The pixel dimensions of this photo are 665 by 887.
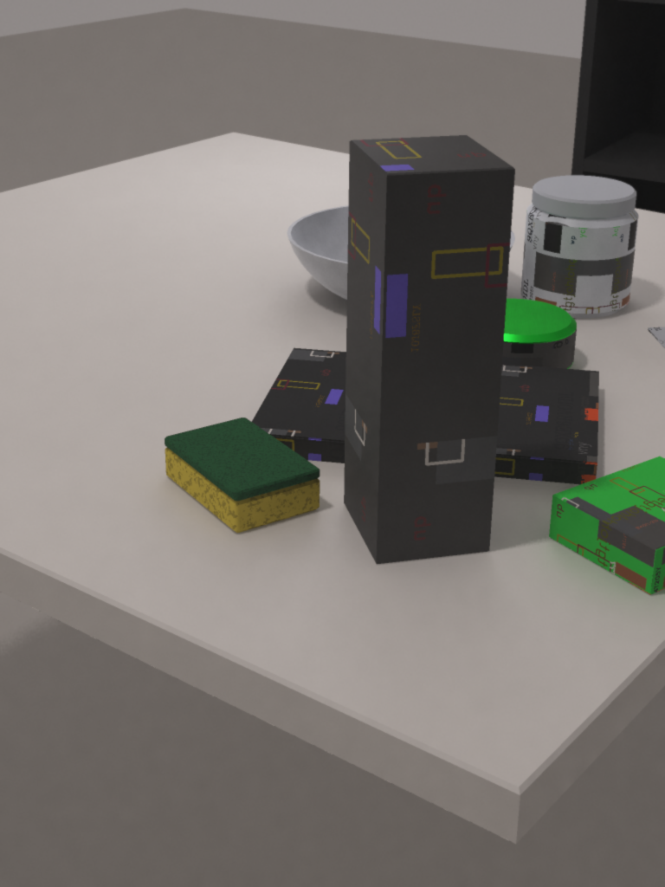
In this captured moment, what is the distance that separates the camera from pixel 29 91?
4.959 metres

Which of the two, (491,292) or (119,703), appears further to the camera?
(119,703)

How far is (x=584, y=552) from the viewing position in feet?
2.460

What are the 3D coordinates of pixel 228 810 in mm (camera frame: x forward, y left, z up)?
(1470, 111, -391)

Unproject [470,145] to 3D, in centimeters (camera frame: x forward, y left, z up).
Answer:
(70.6, -7.1, 15.3)

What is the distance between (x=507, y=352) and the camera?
3.162 ft

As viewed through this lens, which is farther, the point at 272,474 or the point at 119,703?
the point at 119,703

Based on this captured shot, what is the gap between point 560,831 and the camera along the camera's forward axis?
144.4 cm

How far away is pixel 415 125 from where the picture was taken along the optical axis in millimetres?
4519

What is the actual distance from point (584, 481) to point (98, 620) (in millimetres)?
303

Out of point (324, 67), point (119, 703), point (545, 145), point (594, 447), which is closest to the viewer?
point (594, 447)

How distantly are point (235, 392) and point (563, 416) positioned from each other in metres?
0.226

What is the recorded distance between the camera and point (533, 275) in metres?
1.097

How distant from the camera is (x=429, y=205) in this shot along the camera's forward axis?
0.663 m

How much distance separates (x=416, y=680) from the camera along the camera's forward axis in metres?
0.646

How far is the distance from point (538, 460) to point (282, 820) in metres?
0.757

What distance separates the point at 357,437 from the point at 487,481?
7.6 centimetres
